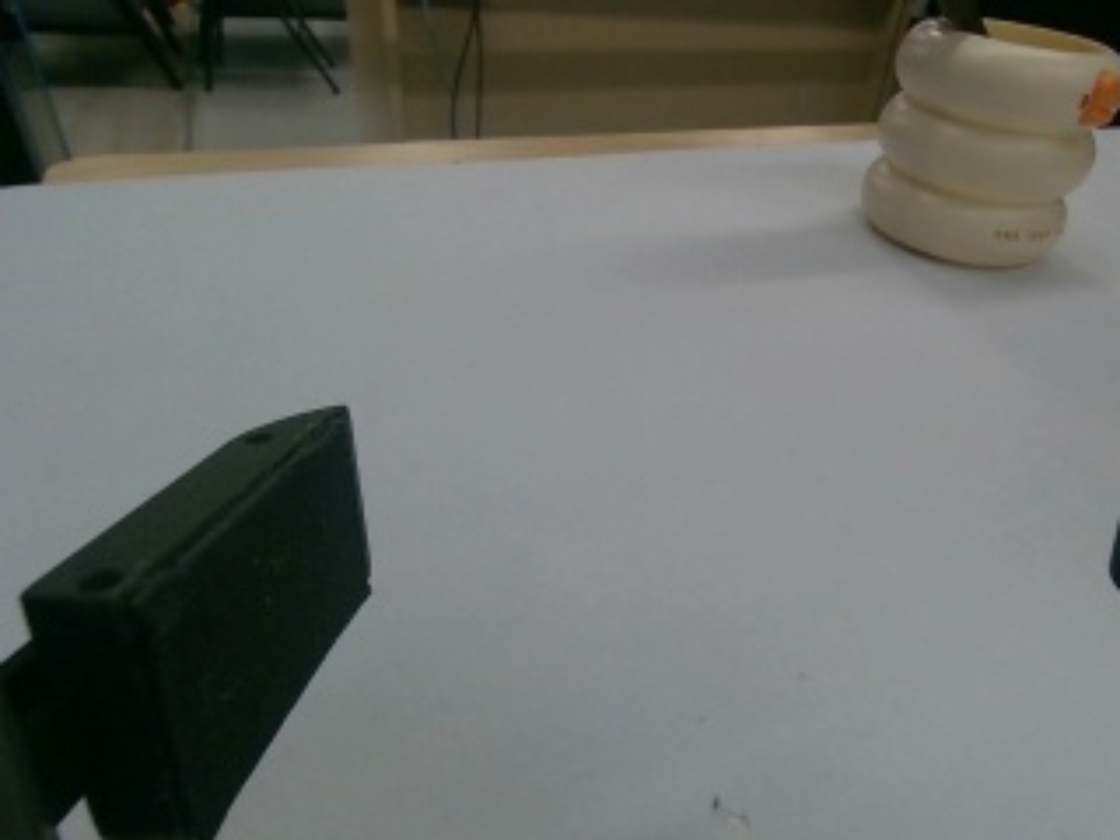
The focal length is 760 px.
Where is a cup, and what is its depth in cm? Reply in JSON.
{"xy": [1009, 92], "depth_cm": 32.5}
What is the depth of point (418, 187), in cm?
38.6
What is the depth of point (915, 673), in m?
0.179
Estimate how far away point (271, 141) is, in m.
2.374
